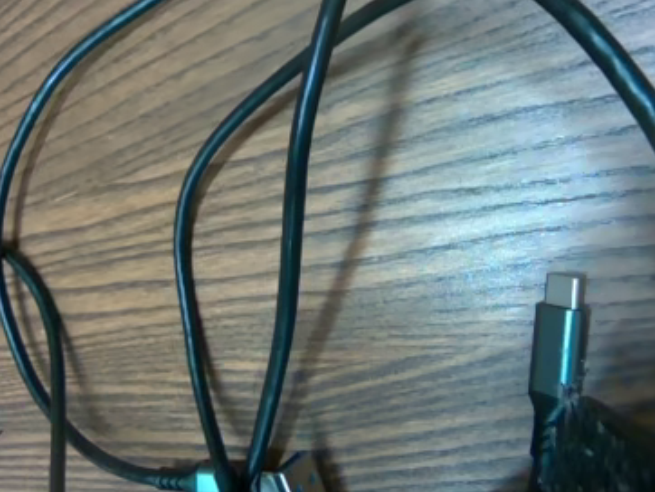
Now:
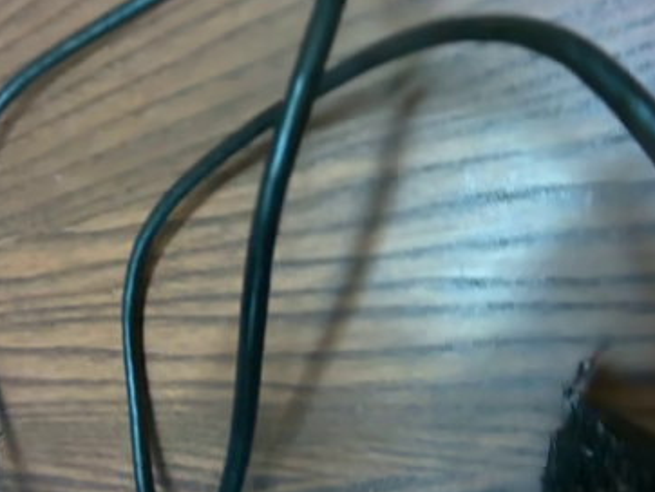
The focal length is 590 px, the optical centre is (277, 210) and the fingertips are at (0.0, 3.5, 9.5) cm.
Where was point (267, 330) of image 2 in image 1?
[302, 248]
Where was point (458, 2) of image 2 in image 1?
out of view
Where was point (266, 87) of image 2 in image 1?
[289, 45]
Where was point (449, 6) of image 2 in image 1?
out of view
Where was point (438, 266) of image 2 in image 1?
[441, 180]
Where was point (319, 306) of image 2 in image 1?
[342, 223]
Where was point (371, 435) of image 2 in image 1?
[391, 324]
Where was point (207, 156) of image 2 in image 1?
[241, 105]
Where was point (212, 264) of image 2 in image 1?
[249, 198]
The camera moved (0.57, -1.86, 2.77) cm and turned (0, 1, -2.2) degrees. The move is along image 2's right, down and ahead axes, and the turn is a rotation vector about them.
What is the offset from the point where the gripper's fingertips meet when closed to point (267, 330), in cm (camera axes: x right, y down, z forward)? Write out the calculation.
Same point in image 1: (302, 248)
Lens distortion: small
With the camera's turn undone = (302, 248) rotated by (0, -1, 2.2) degrees = (290, 249)
Shift in y = 249 - 330 = -81 px
Pixels from centre = 249 - 210 = 39 px
Depth = (focal length * move down - pixels from centre * move ahead) / shift = (590 * (-1.86) - 39 * 2.77) / (-81) = (-1097.4 - 108.03) / (-81) = -1205.43 / (-81) = 14.9 cm
Right of the camera = (x - centre x) * depth / focal length = (267 - 277) * 14.9 / 590 = -0.3 cm
Down from the camera = (y - centre y) * depth / focal length = (330 - 210) * 14.9 / 590 = 3.0 cm
From the fingertips = (right, down, depth) - fingertips = (-0.3, 3.0, 14.9) - (0.0, 3.5, 9.5) = (-0.3, -0.5, 5.4) cm
Between the fingers? no
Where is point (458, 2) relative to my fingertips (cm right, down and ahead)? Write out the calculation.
Same point in image 1: out of view, so can't triangulate
Depth: about 13.1 cm
Right of the camera = (x - centre x) * depth / focal length = (458 - 277) * 13.1 / 590 = 4.0 cm
Down from the camera = (y - centre y) * depth / focal length = (2 - 210) * 13.1 / 590 = -4.6 cm
From the fingertips = (right, down, depth) - fingertips = (4.0, -4.6, 13.1) - (0.0, 3.5, 9.5) = (4.0, -8.1, 3.6) cm
Between the fingers? no
